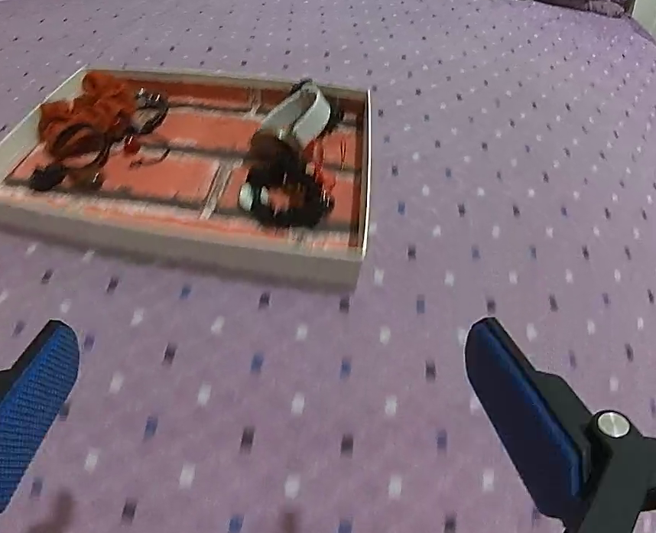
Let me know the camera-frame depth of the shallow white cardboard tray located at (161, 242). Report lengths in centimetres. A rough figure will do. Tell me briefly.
I'd estimate 31 centimetres.
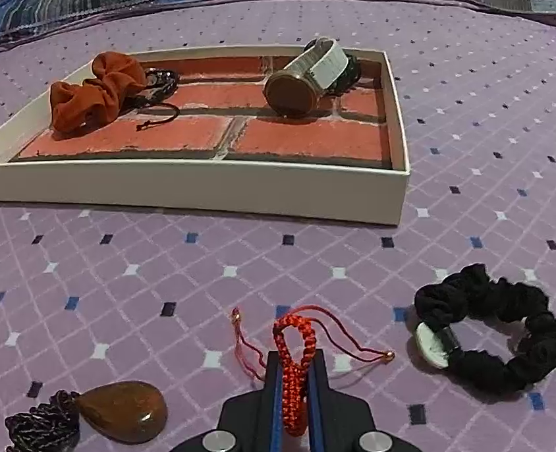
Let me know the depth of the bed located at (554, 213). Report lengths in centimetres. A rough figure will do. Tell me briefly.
I'd estimate 22 centimetres.
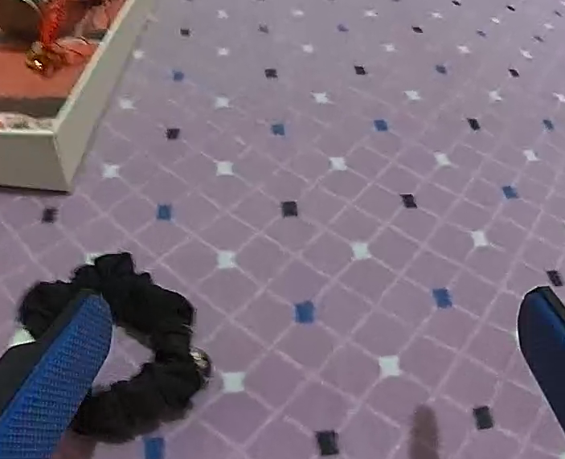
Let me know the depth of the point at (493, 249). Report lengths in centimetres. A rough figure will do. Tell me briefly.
I'd estimate 20 centimetres.
